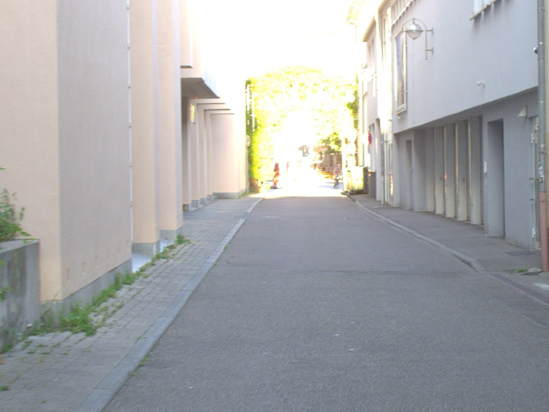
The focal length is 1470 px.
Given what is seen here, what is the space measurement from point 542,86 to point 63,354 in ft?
45.2

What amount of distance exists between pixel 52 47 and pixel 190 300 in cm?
436

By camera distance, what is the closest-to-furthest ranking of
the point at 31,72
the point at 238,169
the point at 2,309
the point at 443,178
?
the point at 2,309 → the point at 31,72 → the point at 443,178 → the point at 238,169

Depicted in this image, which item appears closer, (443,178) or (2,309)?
(2,309)

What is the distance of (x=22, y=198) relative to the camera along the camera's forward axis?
13.1 meters

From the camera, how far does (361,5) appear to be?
77.0m

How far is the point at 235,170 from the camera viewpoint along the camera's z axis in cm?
6554

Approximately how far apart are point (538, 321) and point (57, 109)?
549 centimetres

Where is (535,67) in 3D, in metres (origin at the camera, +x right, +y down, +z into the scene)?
(4.27, -2.26, 24.05)

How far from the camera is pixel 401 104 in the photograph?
53.7 m

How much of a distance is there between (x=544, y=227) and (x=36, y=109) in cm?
1348

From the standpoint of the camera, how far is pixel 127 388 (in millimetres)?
10051

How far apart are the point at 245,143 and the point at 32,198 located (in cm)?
5240

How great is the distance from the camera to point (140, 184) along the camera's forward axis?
1892 centimetres

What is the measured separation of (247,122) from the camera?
2578 inches

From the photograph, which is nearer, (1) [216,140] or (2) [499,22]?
(2) [499,22]

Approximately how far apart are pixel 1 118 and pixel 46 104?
0.43 meters

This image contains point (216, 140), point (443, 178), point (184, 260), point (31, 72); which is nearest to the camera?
point (31, 72)

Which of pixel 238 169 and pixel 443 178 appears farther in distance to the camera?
pixel 238 169

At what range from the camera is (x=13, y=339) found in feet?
37.4

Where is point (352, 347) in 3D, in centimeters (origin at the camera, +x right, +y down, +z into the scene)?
(68, 121, 1273)

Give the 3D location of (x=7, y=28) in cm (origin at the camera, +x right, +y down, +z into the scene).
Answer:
(-238, -157, 1307)

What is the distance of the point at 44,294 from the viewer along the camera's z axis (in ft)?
42.2
